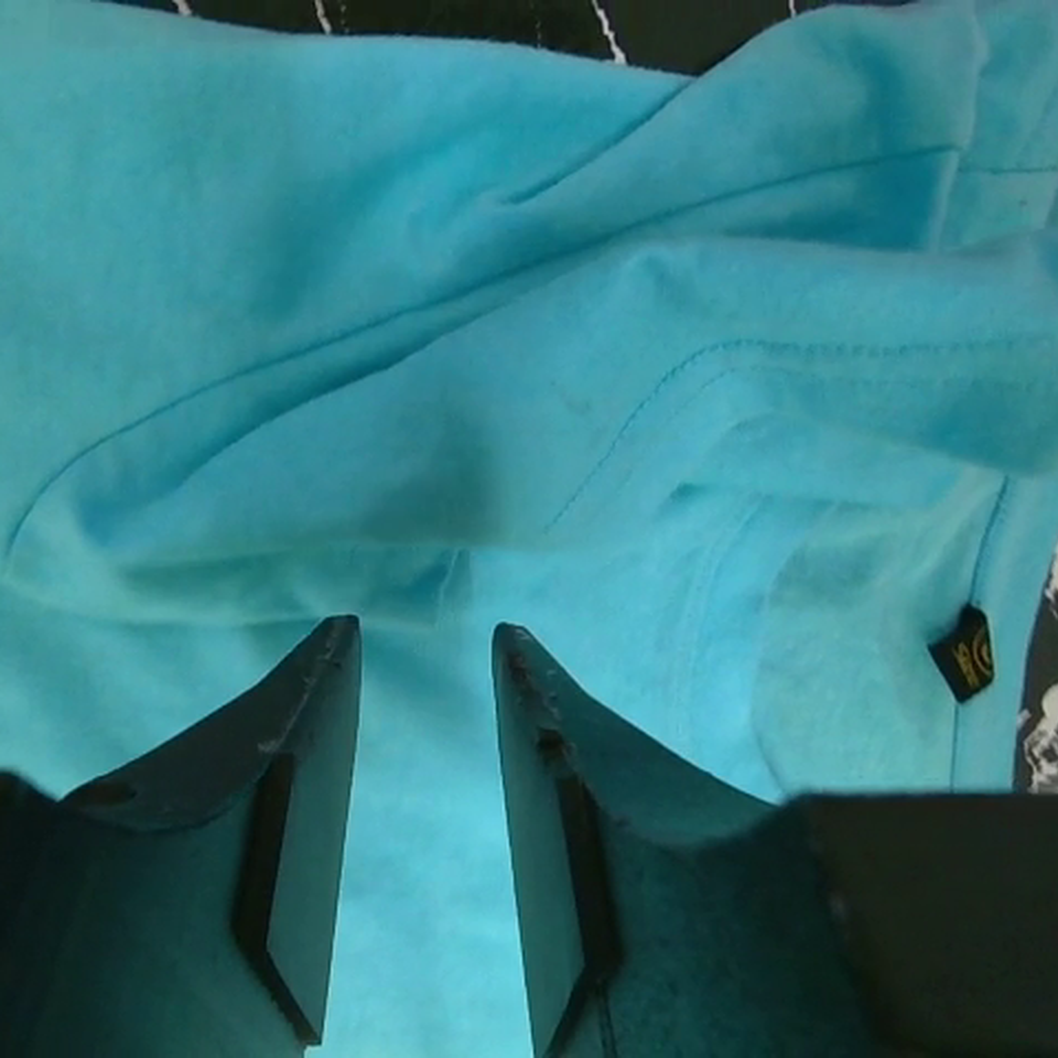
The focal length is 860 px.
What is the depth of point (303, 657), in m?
0.122
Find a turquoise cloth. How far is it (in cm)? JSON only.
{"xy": [162, 342], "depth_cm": 14.3}
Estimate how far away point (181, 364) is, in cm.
14.4
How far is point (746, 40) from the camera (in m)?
0.163
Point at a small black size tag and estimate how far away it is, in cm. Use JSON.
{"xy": [966, 651], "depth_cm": 20.1}
